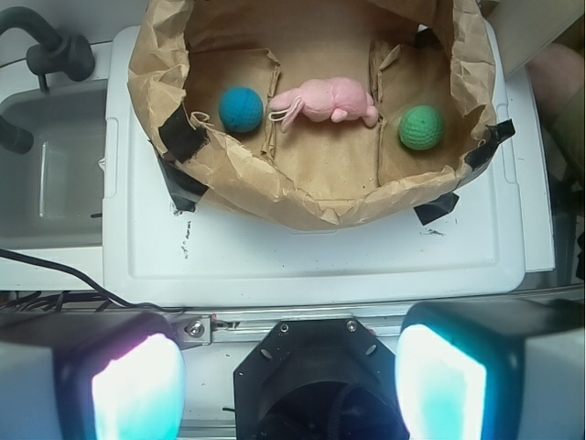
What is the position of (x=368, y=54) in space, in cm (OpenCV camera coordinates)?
(9.0, -17.0, 29.4)

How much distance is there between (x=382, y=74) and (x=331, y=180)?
11.5 centimetres

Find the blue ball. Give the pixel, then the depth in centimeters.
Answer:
(241,108), 26.9 centimeters

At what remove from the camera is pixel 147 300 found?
29.5cm

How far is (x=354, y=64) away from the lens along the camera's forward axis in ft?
0.966

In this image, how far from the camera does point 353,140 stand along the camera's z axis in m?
0.292

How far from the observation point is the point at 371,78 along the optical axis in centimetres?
29.0

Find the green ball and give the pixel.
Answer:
(421,126)

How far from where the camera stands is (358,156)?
0.956 ft

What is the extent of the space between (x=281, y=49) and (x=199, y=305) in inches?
10.53

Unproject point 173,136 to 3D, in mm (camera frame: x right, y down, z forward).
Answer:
(-64, -54, 181)

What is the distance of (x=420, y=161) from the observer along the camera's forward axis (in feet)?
0.901

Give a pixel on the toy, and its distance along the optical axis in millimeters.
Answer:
(330, 100), 264 millimeters

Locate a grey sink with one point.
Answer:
(46,175)

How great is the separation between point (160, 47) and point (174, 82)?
0.082 ft

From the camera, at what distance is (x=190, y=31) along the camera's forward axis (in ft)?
0.910

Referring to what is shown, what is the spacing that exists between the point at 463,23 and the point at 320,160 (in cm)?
15.3

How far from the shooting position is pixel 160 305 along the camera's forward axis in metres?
0.294
